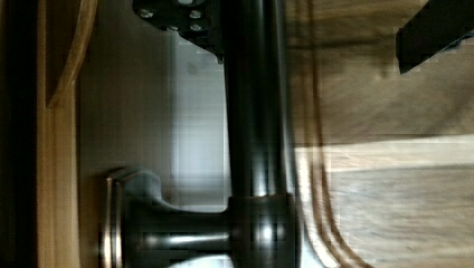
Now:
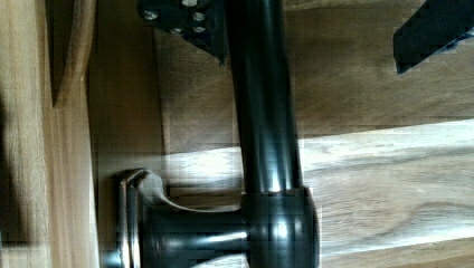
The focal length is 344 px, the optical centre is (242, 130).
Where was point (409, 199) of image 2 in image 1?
out of view
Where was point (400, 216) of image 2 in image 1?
out of view
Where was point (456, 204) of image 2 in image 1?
out of view
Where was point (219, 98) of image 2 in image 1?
out of view
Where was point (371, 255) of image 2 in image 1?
out of view
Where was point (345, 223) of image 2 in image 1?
out of view
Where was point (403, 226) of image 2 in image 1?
out of view
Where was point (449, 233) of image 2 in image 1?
out of view
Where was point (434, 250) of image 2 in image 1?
out of view
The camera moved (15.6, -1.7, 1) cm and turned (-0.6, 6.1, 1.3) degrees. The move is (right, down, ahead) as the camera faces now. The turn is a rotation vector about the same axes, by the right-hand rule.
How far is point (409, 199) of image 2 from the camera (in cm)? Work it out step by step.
In image 1: out of view, so can't triangulate
Depth ~ 19.1 cm
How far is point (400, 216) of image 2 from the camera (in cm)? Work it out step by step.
In image 1: out of view, so can't triangulate
Depth ~ 19.0 cm
